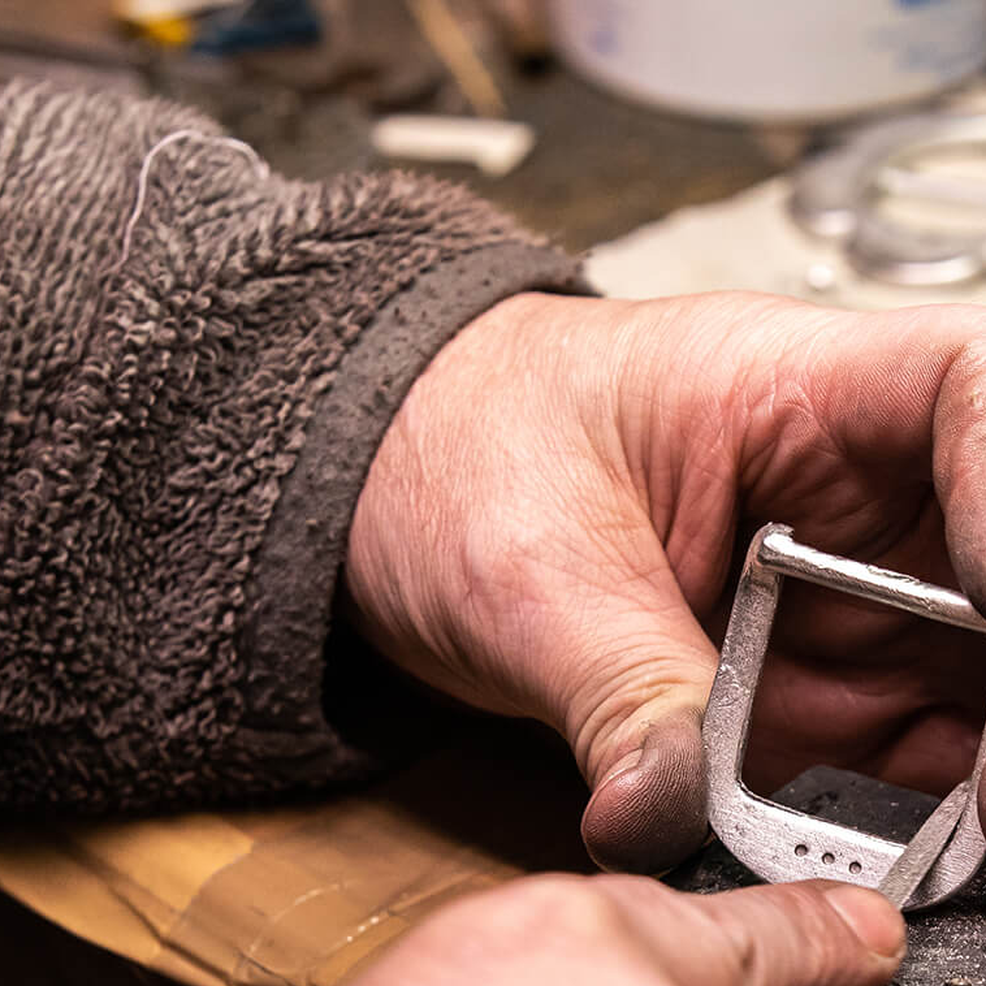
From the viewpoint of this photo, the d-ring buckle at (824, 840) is 33.8 cm away.
